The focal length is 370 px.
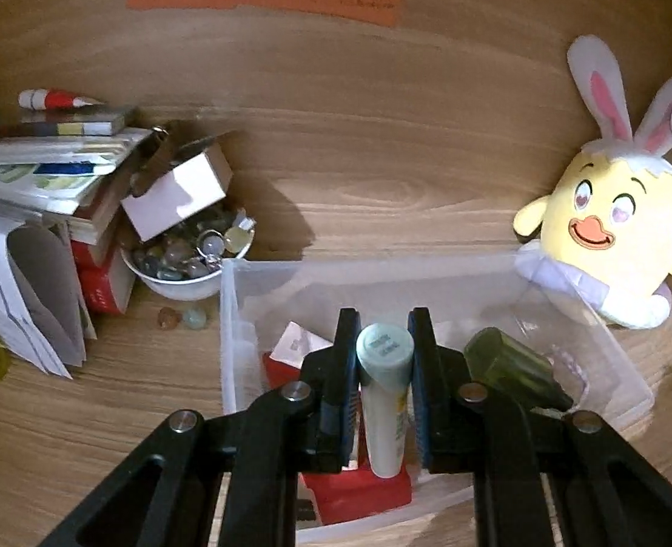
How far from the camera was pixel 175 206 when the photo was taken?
23.5cm

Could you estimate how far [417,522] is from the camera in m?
0.191

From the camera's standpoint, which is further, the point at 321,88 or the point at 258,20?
the point at 321,88

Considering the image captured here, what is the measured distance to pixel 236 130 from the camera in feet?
0.918

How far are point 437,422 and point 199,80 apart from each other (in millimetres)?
278

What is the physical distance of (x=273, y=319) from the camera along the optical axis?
26.7 cm

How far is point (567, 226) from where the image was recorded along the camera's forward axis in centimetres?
29.3

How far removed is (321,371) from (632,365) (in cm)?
23.4

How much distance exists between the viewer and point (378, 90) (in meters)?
0.272

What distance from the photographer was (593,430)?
6.0 cm

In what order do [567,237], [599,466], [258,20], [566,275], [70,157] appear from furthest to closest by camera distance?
1. [567,237]
2. [566,275]
3. [258,20]
4. [70,157]
5. [599,466]

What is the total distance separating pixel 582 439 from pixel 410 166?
0.981 feet

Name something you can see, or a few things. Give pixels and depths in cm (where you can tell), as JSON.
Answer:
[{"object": "red box", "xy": [362, 496], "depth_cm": 17.5}, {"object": "pale teal cap", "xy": [386, 349], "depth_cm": 10.3}, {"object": "olive green bottle", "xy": [508, 362], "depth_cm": 20.3}, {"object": "clear plastic bin", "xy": [229, 320]}]

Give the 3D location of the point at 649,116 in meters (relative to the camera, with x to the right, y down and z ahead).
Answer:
(0.306, -0.147, 0.244)

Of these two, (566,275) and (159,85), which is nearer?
(159,85)

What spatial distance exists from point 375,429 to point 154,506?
0.301 feet

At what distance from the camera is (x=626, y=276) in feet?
0.807

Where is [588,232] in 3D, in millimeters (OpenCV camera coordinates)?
(219, -30, 270)
